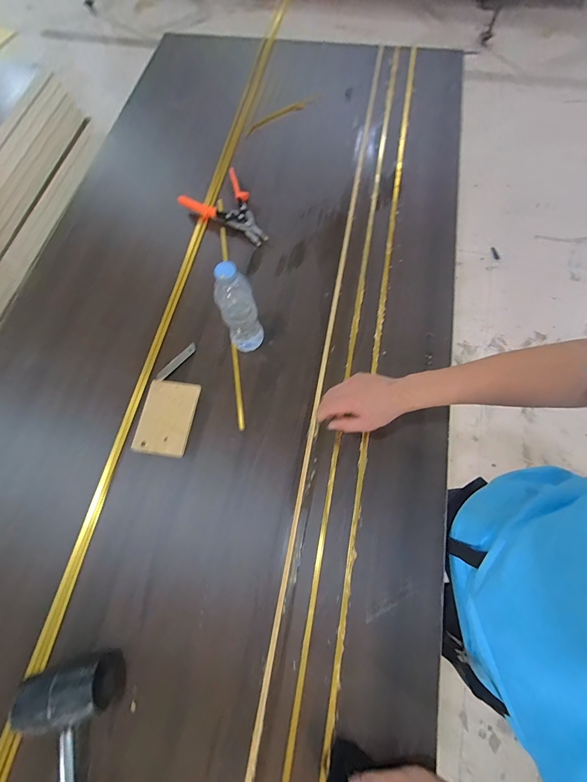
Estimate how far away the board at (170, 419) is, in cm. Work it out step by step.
Opposite edges: (176, 381), (156, 455)
Actual size across the line of sight ≈ 14.6 cm
Apparent size = √((176 - 156)² + (455 - 381)²) = 77 px
Focal length ≈ 340 px
Distance from the camera = focal length × actual size / apparent size = 340 × 14.6 / 77 = 64.5 cm
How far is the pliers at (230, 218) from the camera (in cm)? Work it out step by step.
Opposite edges: (229, 169), (268, 240)
Actual size across the line of sight ≈ 19.5 cm
Apparent size = √((268 - 229)² + (240 - 169)²) = 81 px
Distance from the camera = focal length × actual size / apparent size = 340 × 19.5 / 81 = 81.9 cm
